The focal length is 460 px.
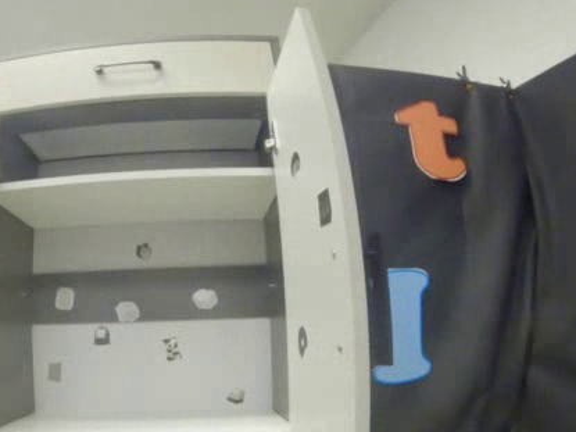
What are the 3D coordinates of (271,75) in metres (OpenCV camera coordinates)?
(-0.018, -0.290, 0.780)

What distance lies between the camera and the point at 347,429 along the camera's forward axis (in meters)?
0.370

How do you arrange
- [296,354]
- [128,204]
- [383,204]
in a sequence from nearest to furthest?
1. [296,354]
2. [128,204]
3. [383,204]

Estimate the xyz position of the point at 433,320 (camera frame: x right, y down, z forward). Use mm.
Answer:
(378, 276, 1071)

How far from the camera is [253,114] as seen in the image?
2.711ft

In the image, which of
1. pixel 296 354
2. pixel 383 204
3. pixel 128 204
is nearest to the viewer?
pixel 296 354

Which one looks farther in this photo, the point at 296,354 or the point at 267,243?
the point at 267,243

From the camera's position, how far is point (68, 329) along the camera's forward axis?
2.691ft

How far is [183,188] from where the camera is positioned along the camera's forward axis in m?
0.725

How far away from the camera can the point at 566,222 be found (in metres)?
1.055

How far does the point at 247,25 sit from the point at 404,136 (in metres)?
1.738

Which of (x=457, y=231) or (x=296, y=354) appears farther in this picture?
(x=457, y=231)

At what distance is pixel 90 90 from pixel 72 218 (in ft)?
0.999

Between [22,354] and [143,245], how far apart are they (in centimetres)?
36.5

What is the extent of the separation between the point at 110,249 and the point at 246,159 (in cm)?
37.1

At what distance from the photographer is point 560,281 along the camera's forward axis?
40.76 inches

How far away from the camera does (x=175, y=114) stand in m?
0.791

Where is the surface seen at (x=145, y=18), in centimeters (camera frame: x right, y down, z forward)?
(-71.5, -133.1, 226.3)

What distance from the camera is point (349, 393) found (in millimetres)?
380

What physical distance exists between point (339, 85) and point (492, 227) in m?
0.599

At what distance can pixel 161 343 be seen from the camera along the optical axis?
0.859m

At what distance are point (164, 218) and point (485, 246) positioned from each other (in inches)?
31.93

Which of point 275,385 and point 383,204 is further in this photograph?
point 383,204
